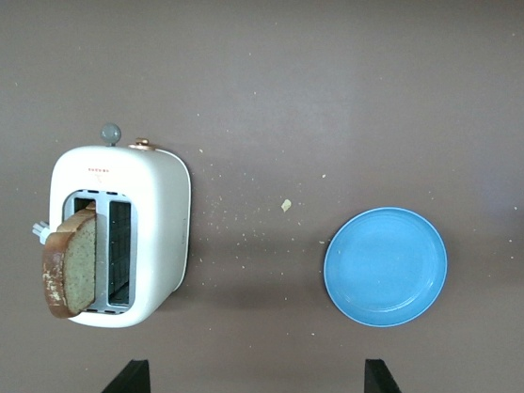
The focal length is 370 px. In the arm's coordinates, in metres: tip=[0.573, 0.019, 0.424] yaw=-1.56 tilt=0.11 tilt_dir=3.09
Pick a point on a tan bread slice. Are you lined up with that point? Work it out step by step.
Tan bread slice: at (68, 256)
Going straight down, the gripper lands at: (277, 216)
Error right in the image ≈ -0.209 m
Error up in the image ≈ -0.002 m
Image right, in the arm's axes = (cos(yaw), sin(yaw)) = (cos(-1.56), sin(-1.56)) = (0.011, -1.000)
Image up, in the arm's axes = (-sin(yaw), cos(yaw)) = (1.000, 0.011)
Move = error right × image right + error up × image up = -0.209 × (0.011, -1.000) + (-0.002) × (1.000, 0.011) = (-0.004, 0.209) m
Target = tip + move = (0.573, 0.019) + (-0.004, 0.209) = (0.569, 0.228) m
Length of the move = √((-0.004)² + 0.209²) = 0.209 m
Lined up (within 0.02 m)? 0.209 ≥ 0.02, so no
